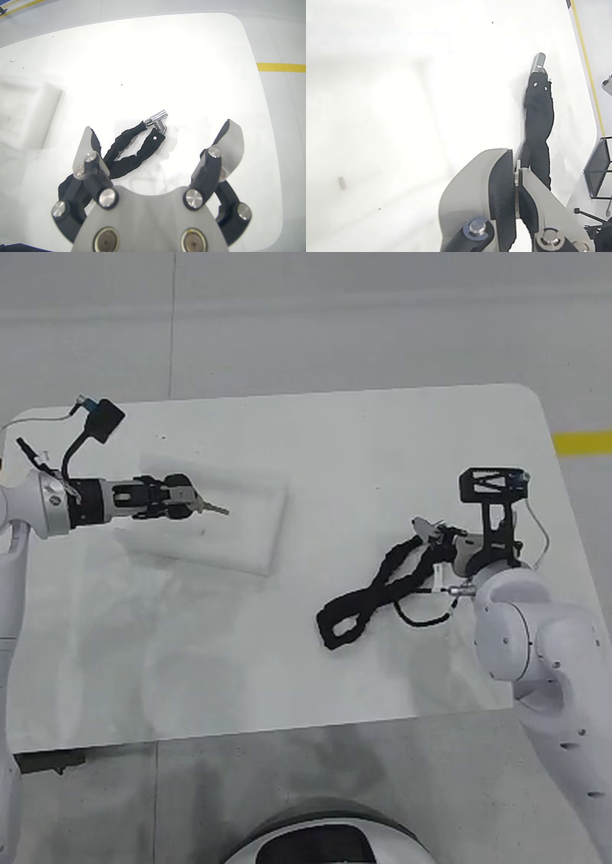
- distance camera to the lock seen at (538, 116) (mm): 433
- distance camera to the spot at pixel (581, 156) (mm): 602
- distance camera to the spot at pixel (327, 47) (mm): 239
